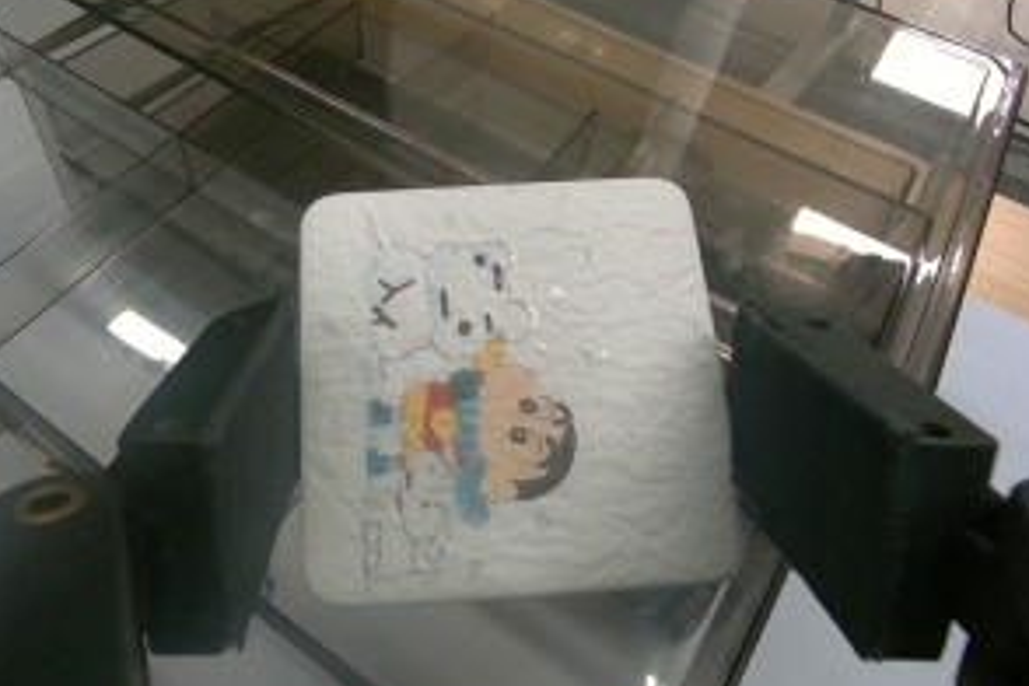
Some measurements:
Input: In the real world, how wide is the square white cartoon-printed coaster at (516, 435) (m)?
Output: 0.048
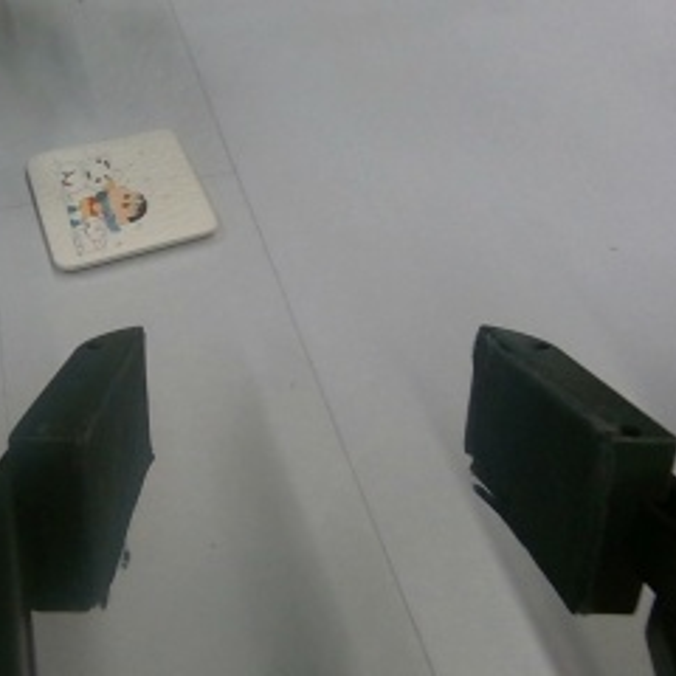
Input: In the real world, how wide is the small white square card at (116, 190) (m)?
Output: 0.056
